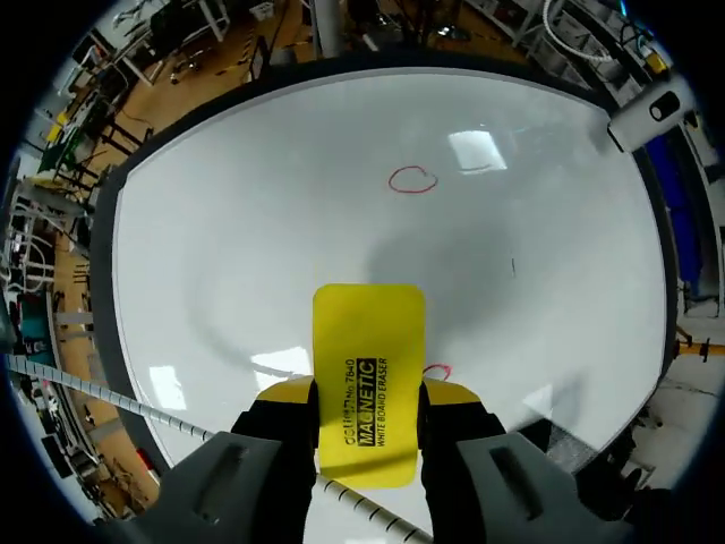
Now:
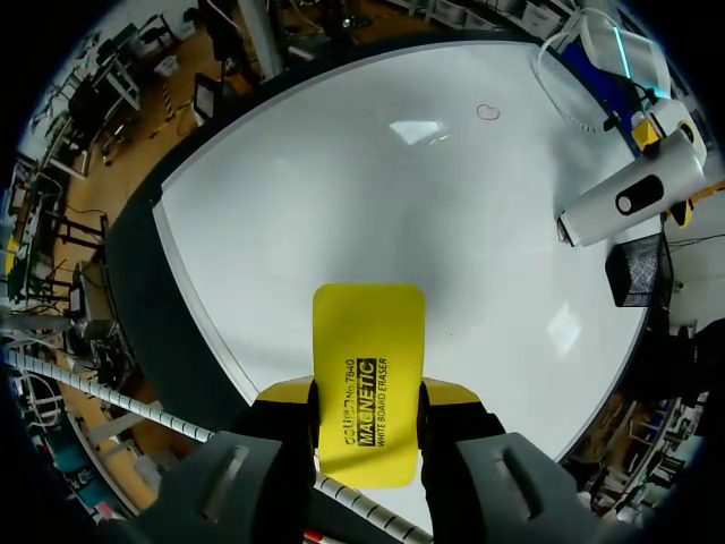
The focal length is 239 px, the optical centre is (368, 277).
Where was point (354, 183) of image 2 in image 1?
[200, 239]
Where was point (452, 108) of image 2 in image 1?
[354, 165]
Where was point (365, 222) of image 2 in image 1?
[193, 280]
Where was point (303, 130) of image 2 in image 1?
[199, 168]
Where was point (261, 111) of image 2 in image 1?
[193, 133]
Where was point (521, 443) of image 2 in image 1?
on the gripper
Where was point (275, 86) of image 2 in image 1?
[219, 104]
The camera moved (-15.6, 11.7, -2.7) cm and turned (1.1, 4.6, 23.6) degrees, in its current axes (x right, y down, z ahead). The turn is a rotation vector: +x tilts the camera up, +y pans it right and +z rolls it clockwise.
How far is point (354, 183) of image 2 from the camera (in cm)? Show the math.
In image 1: (200, 239)
Lens distortion: too large to triangulate
Depth: about 19.3 cm
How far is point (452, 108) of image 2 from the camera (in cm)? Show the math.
In image 1: (354, 165)
Lens distortion: too large to triangulate
Depth: about 20.8 cm
